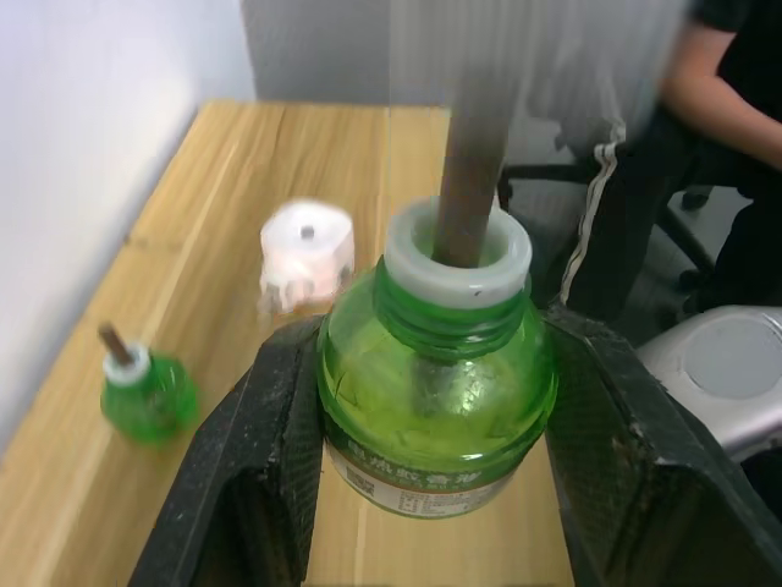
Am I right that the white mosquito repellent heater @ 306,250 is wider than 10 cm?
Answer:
No
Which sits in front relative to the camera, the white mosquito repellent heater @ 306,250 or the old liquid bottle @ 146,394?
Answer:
The old liquid bottle is closer to the camera.
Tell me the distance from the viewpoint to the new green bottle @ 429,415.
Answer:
It's 7.2 cm away.
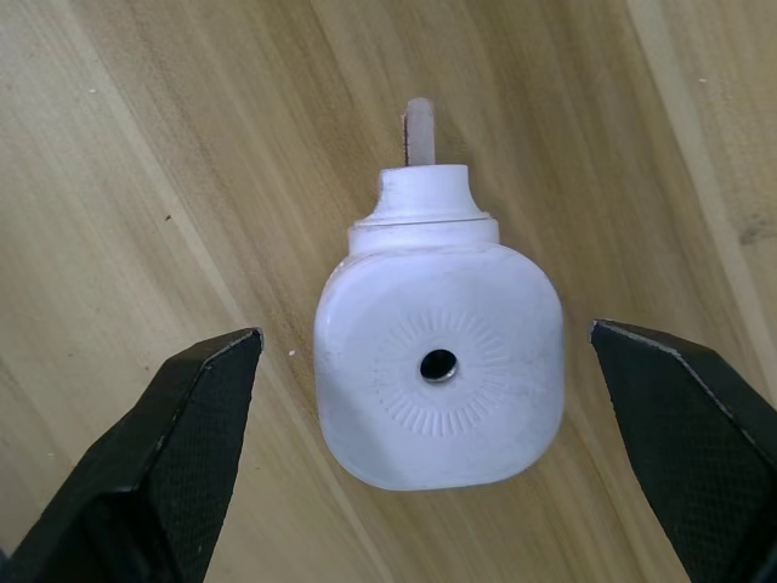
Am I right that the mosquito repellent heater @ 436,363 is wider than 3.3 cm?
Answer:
Yes
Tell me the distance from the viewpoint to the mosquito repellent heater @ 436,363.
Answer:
It's 9.3 cm away.
